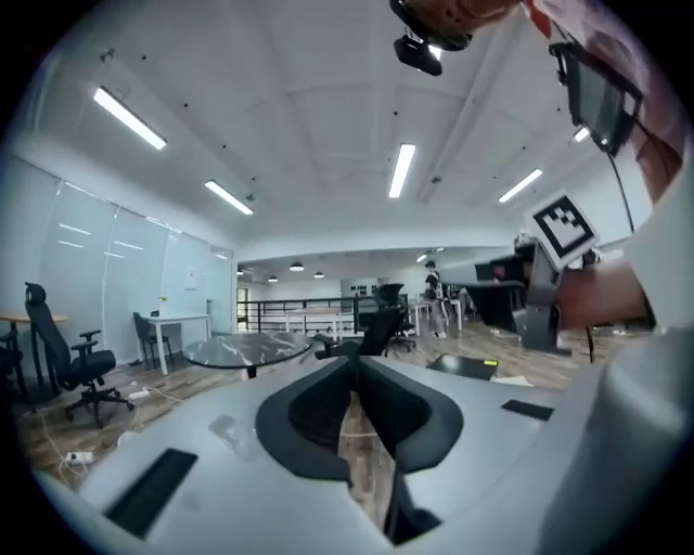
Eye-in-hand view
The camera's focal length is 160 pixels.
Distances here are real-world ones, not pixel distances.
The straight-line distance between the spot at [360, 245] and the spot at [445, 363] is 3.35 m.
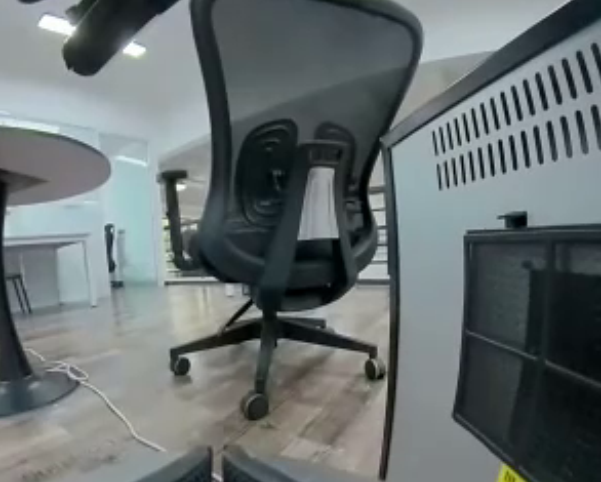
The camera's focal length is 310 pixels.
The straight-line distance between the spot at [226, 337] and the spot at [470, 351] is 0.83 m.
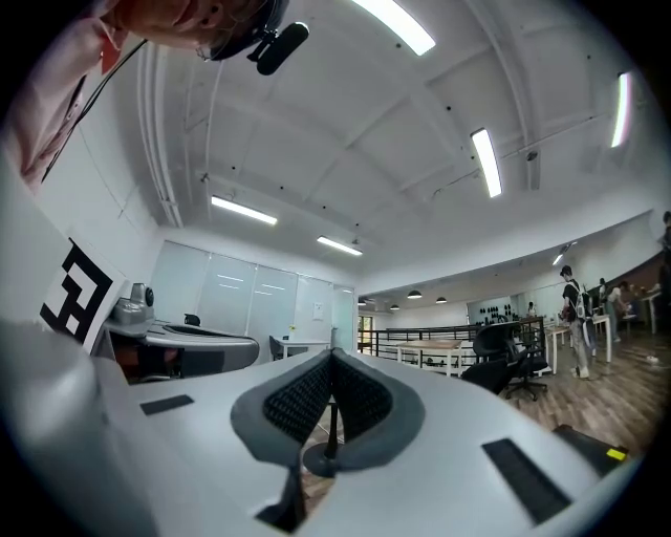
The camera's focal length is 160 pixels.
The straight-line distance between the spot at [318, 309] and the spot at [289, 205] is 2.68 m.
